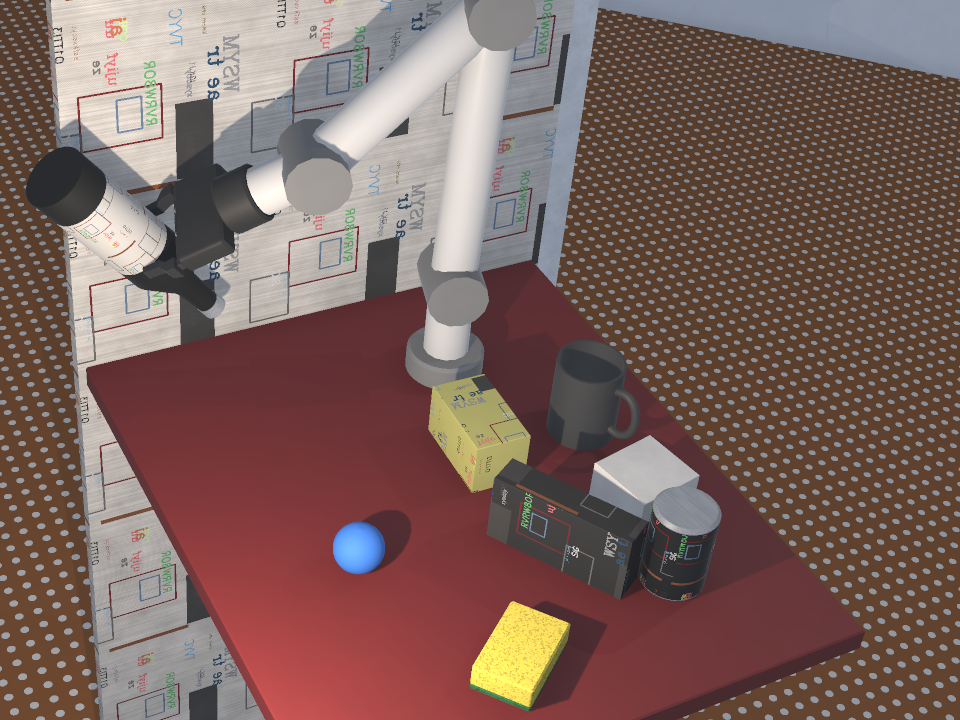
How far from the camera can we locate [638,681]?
1743mm

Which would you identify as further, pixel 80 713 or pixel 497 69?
pixel 80 713

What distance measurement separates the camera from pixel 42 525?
9.915 ft

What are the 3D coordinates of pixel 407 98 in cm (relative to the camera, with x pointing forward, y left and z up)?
(179.6, 7.8, 28.0)

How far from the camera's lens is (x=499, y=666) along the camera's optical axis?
1.698 meters

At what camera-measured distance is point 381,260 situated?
2179 mm

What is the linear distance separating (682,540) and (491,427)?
27.7 centimetres

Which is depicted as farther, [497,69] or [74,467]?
[74,467]

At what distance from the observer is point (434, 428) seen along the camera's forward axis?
1.999 m

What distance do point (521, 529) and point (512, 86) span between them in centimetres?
58.9

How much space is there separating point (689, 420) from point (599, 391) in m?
1.493

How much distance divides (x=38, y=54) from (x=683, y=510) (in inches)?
118.69

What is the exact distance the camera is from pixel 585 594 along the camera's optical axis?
6.011 feet

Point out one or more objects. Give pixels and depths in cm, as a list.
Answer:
- mug (588,403): 196.9 cm
- box (566,528): 181.5 cm

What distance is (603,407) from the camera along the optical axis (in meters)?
1.977

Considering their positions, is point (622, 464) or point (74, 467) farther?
point (74, 467)

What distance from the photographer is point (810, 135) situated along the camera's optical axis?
4.361 meters

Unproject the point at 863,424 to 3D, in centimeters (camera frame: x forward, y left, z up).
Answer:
(346.3, -79.3, -13.3)
